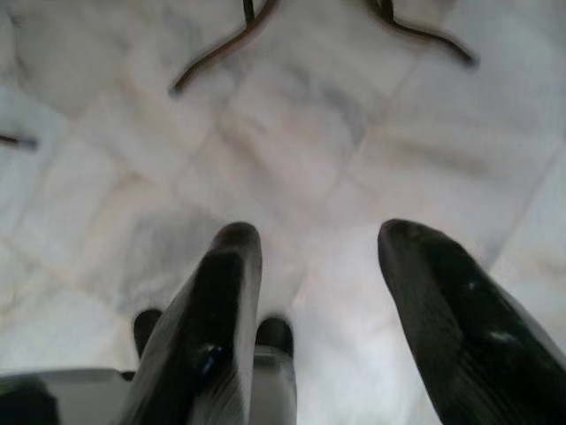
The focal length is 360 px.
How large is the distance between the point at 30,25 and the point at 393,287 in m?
1.139

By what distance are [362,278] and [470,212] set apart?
24.3cm

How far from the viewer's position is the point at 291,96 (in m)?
0.754

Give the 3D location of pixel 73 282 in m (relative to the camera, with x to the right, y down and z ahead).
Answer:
(-0.408, 0.138, 0.696)

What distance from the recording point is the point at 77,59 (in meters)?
0.869

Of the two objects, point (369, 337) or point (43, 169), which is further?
point (43, 169)

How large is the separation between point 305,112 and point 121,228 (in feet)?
1.441

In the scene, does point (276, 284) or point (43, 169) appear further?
point (43, 169)

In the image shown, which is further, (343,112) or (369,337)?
(343,112)

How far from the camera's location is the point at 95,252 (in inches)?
27.82

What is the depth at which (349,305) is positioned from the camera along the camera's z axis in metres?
0.647

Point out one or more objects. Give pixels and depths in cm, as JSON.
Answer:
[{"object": "pale tiled floor", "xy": [293, 133], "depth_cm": 73.0}]

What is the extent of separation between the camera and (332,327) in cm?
64.0

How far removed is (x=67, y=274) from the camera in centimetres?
70.1

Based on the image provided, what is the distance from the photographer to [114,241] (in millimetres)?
709

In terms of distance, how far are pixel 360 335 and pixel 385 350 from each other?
0.049m

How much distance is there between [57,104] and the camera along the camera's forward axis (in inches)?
33.41

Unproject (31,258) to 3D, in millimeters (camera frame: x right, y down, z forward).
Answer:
(-504, 96, 715)
